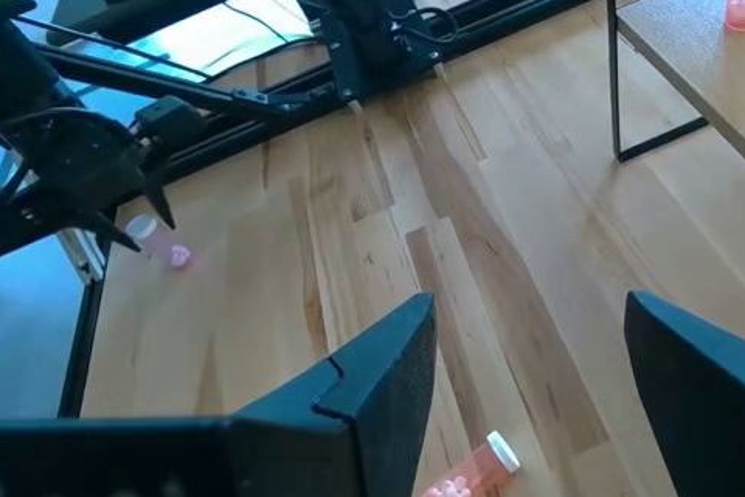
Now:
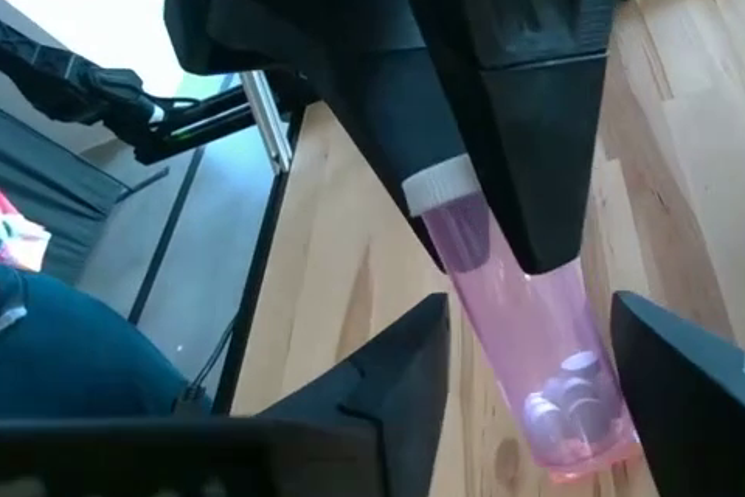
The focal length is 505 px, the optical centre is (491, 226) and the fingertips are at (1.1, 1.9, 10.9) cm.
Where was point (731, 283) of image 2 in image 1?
[556, 305]
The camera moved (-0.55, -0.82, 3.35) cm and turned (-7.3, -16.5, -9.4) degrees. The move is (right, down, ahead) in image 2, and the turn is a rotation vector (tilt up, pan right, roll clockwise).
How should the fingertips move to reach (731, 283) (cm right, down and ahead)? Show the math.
Match in image 1: (556, 305)
Lens distortion: small, but the shift is too small to rely on once the turn is undone
Depth ~ 32.5 cm
Right of the camera ~ 15.6 cm
Down from the camera ~ 3.7 cm
Offset = (right, down, depth) - fingertips = (15.6, 3.7, 32.5) - (1.1, 1.9, 10.9) = (14.5, 1.8, 21.6) cm
Between the fingers? no
